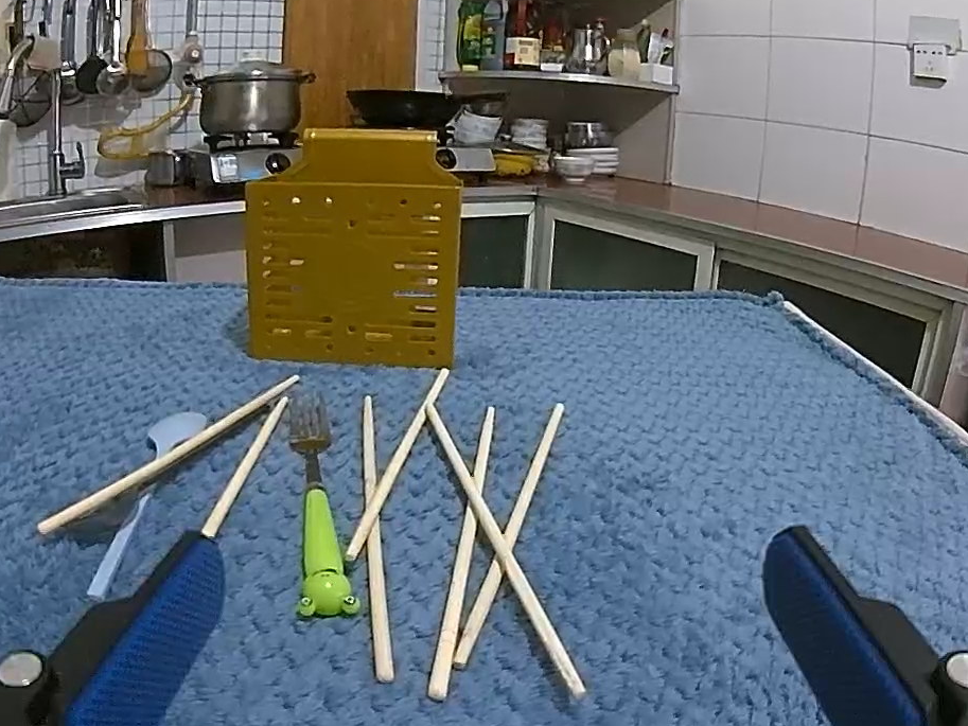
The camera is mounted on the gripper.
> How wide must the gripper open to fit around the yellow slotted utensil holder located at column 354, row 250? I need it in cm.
15.1 centimetres
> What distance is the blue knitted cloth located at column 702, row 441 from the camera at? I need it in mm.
384 millimetres
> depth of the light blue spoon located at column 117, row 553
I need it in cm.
23.8 centimetres
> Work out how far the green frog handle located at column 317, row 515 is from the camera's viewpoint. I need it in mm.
278 millimetres
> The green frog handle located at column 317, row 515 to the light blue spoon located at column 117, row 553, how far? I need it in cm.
9.4 centimetres
